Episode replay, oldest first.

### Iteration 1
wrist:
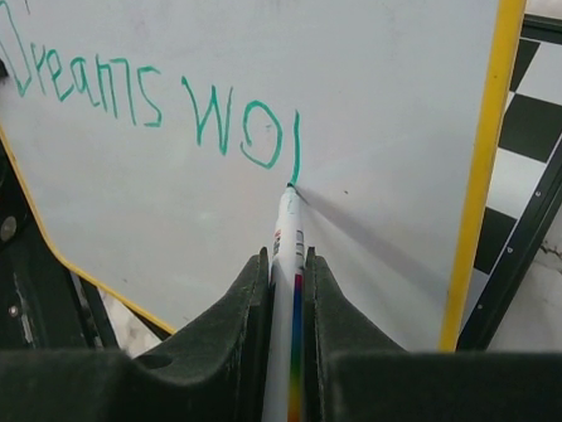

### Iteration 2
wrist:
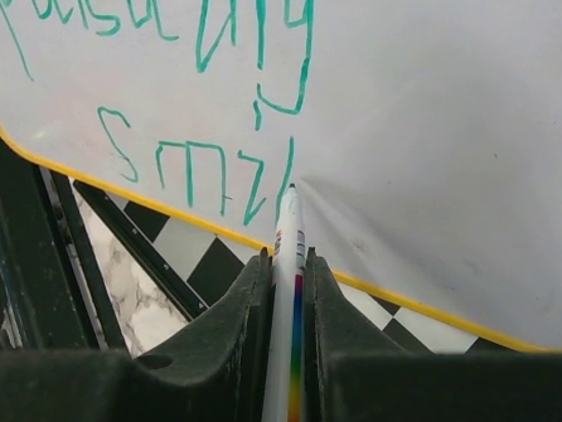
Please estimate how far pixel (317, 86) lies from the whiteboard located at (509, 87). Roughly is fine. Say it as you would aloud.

Sixty-eight millimetres

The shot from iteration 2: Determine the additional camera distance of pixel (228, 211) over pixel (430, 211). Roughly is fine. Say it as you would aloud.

Sixty-three millimetres

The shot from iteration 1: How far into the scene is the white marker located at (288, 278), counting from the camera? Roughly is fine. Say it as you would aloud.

One hundred thirty-four millimetres

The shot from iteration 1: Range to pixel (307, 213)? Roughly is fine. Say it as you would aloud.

Two hundred nine millimetres

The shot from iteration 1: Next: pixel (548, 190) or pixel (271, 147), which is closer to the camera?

Pixel (271, 147)

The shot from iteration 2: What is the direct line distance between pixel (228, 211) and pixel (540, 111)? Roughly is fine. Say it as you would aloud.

One hundred fifty-two millimetres

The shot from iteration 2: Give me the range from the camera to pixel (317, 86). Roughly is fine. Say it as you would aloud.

One hundred eighty-three millimetres

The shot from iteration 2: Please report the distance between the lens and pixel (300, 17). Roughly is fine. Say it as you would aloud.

One hundred sixty-nine millimetres

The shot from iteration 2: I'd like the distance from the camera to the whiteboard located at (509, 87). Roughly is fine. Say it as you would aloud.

One hundred forty-eight millimetres

